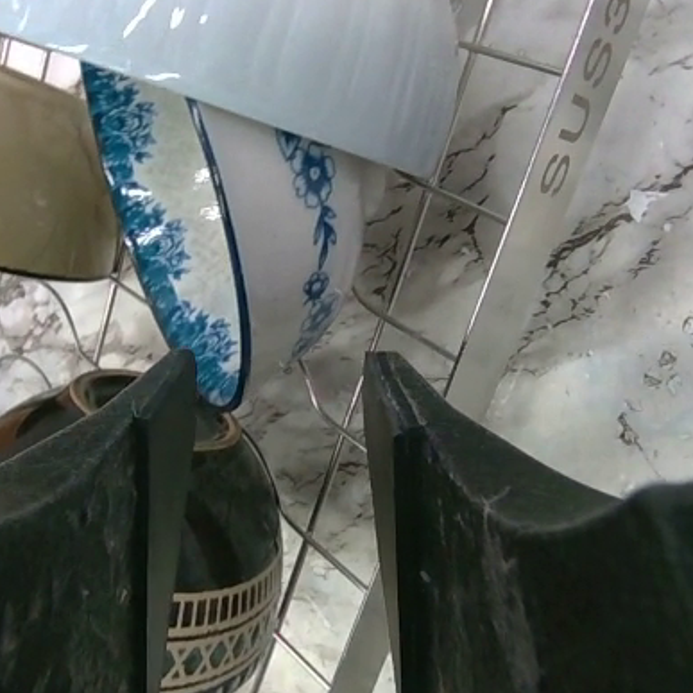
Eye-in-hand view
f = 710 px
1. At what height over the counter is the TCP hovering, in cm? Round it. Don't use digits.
ten centimetres
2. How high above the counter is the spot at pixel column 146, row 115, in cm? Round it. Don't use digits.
eight centimetres
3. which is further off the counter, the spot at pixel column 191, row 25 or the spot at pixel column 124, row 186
the spot at pixel column 191, row 25
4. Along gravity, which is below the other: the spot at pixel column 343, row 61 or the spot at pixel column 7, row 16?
the spot at pixel column 343, row 61
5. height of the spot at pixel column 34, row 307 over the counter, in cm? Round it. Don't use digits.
zero centimetres
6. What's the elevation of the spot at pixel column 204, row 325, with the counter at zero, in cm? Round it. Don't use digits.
seven centimetres
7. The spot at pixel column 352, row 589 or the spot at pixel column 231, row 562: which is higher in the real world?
the spot at pixel column 231, row 562
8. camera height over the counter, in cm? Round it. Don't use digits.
twenty-two centimetres
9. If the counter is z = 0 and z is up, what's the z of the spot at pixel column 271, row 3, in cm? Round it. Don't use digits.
thirteen centimetres
